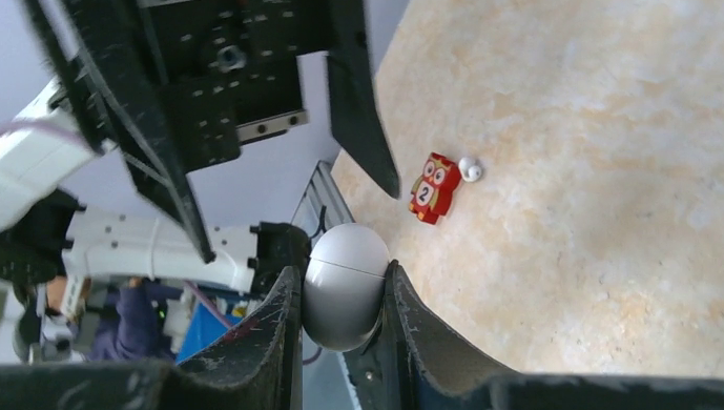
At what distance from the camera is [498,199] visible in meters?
0.423

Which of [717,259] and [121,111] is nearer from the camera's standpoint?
[121,111]

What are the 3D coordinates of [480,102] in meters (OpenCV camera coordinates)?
(0.126, -0.108, 0.483)

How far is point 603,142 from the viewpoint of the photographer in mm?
341

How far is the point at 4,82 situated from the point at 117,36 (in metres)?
0.621

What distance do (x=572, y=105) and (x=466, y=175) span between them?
12.1cm

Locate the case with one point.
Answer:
(344, 285)

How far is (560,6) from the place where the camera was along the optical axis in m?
0.414

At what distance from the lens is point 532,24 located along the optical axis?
44.2 cm

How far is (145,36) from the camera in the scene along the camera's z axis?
21.5 cm

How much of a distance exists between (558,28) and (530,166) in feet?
0.425

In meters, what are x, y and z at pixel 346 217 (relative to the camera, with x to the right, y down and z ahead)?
(-0.024, 0.019, 0.695)

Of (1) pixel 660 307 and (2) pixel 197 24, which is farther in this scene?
(1) pixel 660 307

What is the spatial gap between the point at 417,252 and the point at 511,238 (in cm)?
13.6

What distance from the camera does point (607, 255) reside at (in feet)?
1.031

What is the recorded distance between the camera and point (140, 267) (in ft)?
1.589

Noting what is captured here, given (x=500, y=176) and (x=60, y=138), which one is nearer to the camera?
(x=60, y=138)

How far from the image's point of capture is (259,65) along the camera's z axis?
248 mm

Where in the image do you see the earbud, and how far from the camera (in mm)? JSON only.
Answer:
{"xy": [471, 169], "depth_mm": 450}
